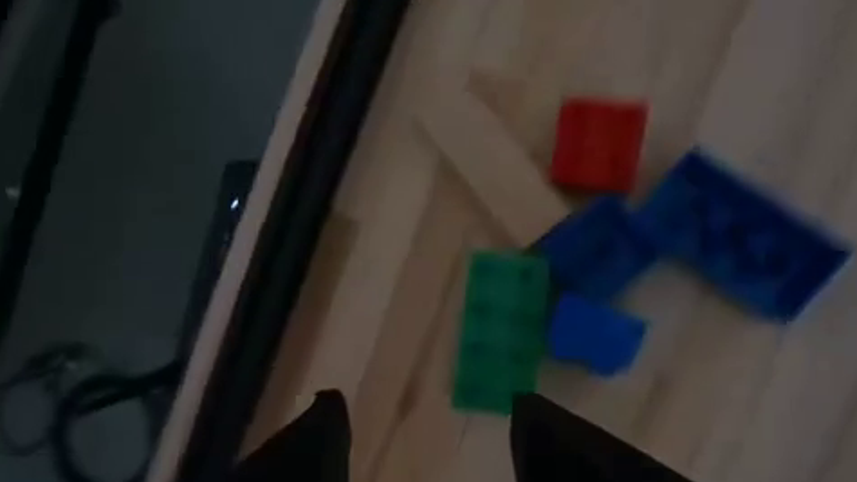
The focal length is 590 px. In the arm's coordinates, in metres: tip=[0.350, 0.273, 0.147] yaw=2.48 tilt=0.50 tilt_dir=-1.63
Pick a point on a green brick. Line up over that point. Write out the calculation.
Green brick: at (504, 329)
Spot straight below the gripper: (513, 384)
Error right in the picture ≈ -0.001 m
Error up in the picture ≈ 0.022 m
Picture right, in the arm's axes = (cos(yaw), sin(yaw)) = (cos(2.48), sin(2.48)) = (-0.789, 0.614)
Picture up, in the arm's axes = (-sin(yaw), cos(yaw)) = (-0.614, -0.789)
Move = error right × picture right + error up × picture up = -0.001 × (-0.789, 0.614) + 0.022 × (-0.614, -0.789) = (-0.013, -0.018) m
Goal = tip + move = (0.350, 0.273) + (-0.013, -0.018) = (0.337, 0.255) m
Distance to move = √((-0.013)² + (-0.018)²) = 0.022 m
Already lined up (within 0.02 m)? 0.022 ≥ 0.02, so no
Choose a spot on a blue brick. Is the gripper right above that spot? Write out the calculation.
Blue brick: at (744, 235)
Spot straight below the gripper: (513, 384)
Error right in the picture ≈ 0.084 m
Error up in the picture ≈ 0.054 m
Picture right, in the arm's axes = (cos(yaw), sin(yaw)) = (cos(2.48), sin(2.48)) = (-0.789, 0.614)
Picture up, in the arm's axes = (-sin(yaw), cos(yaw)) = (-0.614, -0.789)
Move = error right × picture right + error up × picture up = 0.084 × (-0.789, 0.614) + 0.054 × (-0.614, -0.789) = (-0.099, 0.009) m
Goal = tip + move = (0.350, 0.273) + (-0.099, 0.009) = (0.251, 0.282) m
Distance to move = √((-0.099)² + 0.009²) = 0.099 m
Lined up (within 0.02 m)? 0.099 ≥ 0.02, so no
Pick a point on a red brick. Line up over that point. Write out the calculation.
Red brick: at (599, 143)
Spot straight below the gripper: (513, 384)
Error right in the picture ≈ 0.037 m
Error up in the picture ≈ 0.091 m
Picture right, in the arm's axes = (cos(yaw), sin(yaw)) = (cos(2.48), sin(2.48)) = (-0.789, 0.614)
Picture up, in the arm's axes = (-sin(yaw), cos(yaw)) = (-0.614, -0.789)
Move = error right × picture right + error up × picture up = 0.037 × (-0.789, 0.614) + 0.091 × (-0.614, -0.789) = (-0.085, -0.049) m
Goal = tip + move = (0.350, 0.273) + (-0.085, -0.049) = (0.265, 0.224) m
Distance to move = √((-0.085)² + (-0.049)²) = 0.098 m
Already lined up (within 0.02 m)? 0.098 ≥ 0.02, so no
